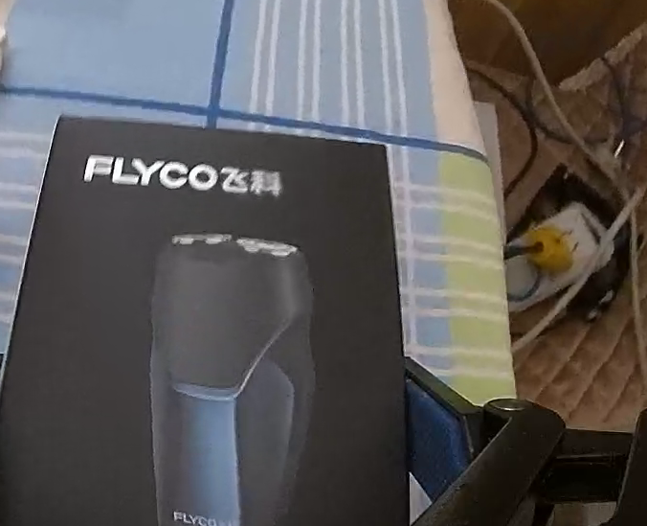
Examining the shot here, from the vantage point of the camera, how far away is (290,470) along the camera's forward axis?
11.5 centimetres

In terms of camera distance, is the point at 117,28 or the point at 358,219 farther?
the point at 117,28

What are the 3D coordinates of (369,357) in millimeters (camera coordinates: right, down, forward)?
(8, 17, 127)

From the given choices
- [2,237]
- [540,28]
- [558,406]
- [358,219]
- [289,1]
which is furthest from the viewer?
[540,28]

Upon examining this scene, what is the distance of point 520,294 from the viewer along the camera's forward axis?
1.795 feet

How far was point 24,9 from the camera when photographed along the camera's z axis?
22.3cm

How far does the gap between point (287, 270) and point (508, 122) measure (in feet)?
1.968

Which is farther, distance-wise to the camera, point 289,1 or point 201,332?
point 289,1

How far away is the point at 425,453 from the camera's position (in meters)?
0.118

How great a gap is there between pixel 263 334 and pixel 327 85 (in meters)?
0.133

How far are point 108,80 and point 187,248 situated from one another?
0.112 m

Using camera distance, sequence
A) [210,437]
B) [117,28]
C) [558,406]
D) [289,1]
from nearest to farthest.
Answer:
[210,437], [117,28], [289,1], [558,406]

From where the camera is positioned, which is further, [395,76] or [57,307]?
[395,76]

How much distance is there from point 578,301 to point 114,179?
516 mm

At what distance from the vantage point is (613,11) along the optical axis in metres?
0.768

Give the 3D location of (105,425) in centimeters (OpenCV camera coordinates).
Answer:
(-3.5, 2.8, 11.4)

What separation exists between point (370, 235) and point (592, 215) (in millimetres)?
511

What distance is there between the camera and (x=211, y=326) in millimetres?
124

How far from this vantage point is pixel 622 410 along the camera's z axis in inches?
22.78

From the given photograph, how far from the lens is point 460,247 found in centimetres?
22.0

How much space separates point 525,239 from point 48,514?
0.489 metres

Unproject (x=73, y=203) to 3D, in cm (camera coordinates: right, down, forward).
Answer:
(-4.8, -1.1, 13.3)

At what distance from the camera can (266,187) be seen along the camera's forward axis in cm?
14.2
